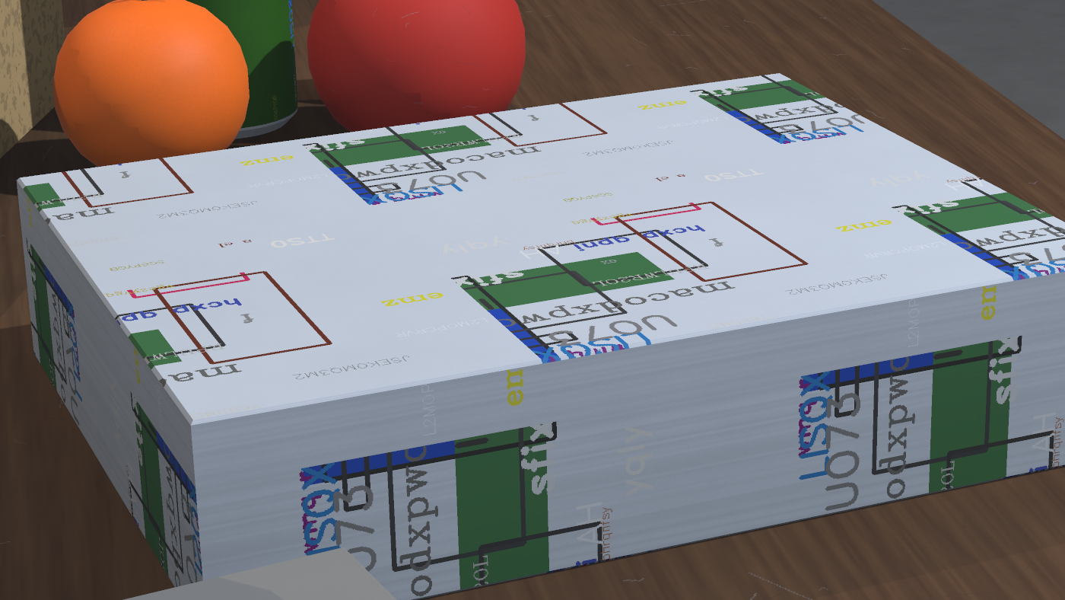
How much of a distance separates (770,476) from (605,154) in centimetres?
14.2

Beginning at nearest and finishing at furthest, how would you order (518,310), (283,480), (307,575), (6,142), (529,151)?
(307,575)
(283,480)
(518,310)
(529,151)
(6,142)

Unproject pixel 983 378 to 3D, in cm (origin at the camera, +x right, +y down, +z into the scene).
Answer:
(11.0, 1.9, 61.2)

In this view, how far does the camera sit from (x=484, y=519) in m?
0.572

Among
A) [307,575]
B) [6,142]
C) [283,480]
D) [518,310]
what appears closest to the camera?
[307,575]

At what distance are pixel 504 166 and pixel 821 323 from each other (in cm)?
13.9

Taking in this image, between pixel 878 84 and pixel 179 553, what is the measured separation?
467 millimetres

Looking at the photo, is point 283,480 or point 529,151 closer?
point 283,480

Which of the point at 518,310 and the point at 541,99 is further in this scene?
the point at 541,99

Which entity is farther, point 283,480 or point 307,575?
point 283,480

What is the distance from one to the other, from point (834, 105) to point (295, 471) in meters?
0.260

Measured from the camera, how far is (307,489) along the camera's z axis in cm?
55.2

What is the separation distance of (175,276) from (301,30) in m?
0.449

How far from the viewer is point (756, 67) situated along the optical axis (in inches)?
38.86

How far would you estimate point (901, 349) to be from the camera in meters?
0.600

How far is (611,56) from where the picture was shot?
3.304ft

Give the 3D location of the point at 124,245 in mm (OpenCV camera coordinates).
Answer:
(-104, -14, 644)

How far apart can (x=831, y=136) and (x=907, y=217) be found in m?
0.073

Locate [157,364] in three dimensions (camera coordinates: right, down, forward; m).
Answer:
(-0.085, 0.014, 0.567)

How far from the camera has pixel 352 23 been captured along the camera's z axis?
858 mm

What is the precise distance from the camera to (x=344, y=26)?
2.818 feet

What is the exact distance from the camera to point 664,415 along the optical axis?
1.906 ft

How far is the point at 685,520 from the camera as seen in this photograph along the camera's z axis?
0.593m
